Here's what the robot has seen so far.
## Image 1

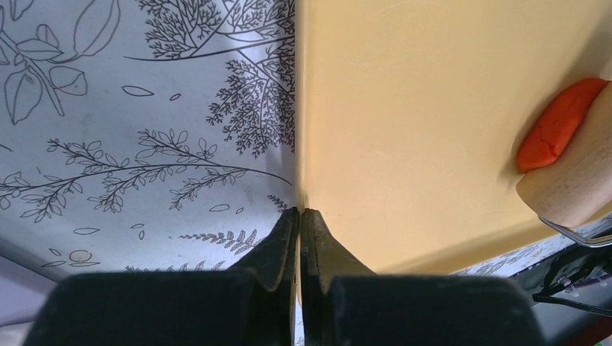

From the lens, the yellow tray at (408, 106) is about 0.14 m away.
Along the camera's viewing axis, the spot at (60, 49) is 0.09 m out.
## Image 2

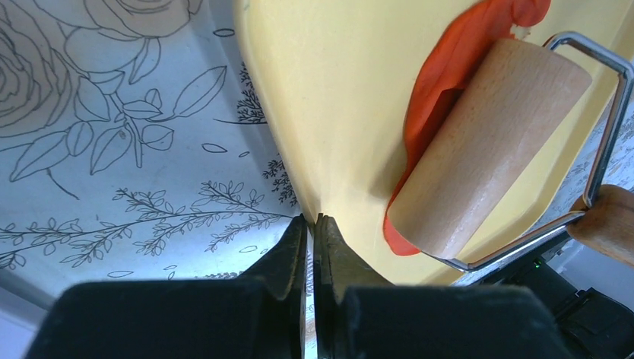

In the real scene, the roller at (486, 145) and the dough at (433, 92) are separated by 0.03 m, point to point.
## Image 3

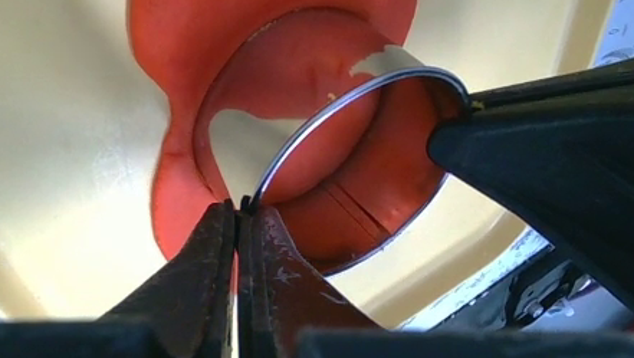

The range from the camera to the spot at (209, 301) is 0.08 m.
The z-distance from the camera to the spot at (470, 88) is 0.23 m.
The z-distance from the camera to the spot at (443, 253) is 0.32 m.
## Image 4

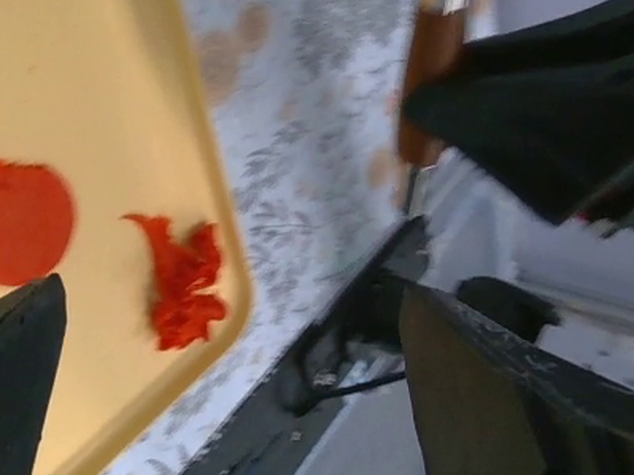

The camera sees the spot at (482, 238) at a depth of 0.81 m.
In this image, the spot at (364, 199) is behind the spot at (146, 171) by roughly 0.20 m.
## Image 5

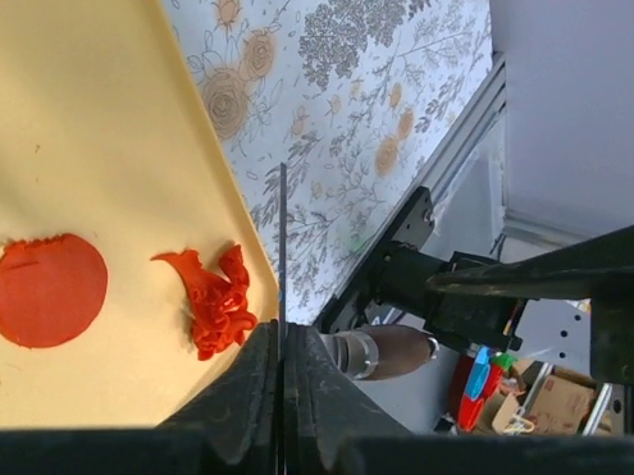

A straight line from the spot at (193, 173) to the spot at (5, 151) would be 0.11 m long.
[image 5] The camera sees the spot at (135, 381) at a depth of 0.35 m.
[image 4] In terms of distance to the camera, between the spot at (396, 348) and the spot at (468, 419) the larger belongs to the spot at (396, 348).
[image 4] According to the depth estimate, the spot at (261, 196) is 0.47 m from the camera.
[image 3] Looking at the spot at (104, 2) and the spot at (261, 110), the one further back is the spot at (261, 110).
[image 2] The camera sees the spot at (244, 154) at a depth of 0.12 m.
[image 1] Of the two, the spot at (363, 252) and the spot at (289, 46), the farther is the spot at (363, 252).
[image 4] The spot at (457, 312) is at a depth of 0.12 m.
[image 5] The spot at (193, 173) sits 0.34 m from the camera.
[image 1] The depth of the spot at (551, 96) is 0.17 m.
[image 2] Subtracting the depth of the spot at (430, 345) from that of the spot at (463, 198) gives 0.12 m.
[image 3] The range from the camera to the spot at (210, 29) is 0.14 m.
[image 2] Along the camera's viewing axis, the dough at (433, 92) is 0.14 m out.
